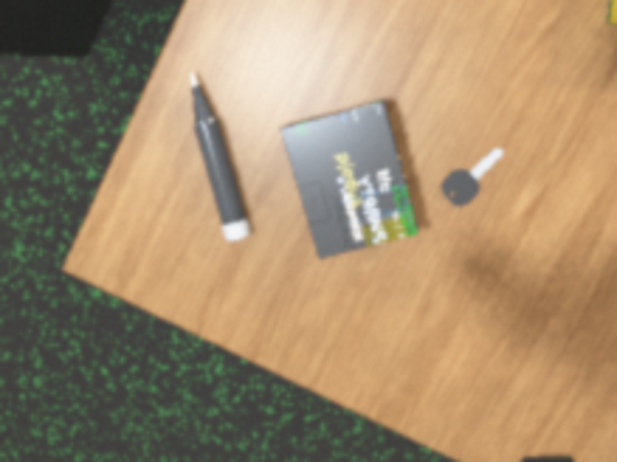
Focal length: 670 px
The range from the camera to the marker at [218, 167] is 46 cm.
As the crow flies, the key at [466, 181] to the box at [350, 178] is 9 cm.
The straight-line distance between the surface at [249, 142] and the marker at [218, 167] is 3 cm.
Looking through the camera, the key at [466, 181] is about 45 cm away.
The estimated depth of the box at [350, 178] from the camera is 43 cm.
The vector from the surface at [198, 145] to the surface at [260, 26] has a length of 9 cm.
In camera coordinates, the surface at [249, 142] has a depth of 47 cm.
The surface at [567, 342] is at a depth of 47 cm.
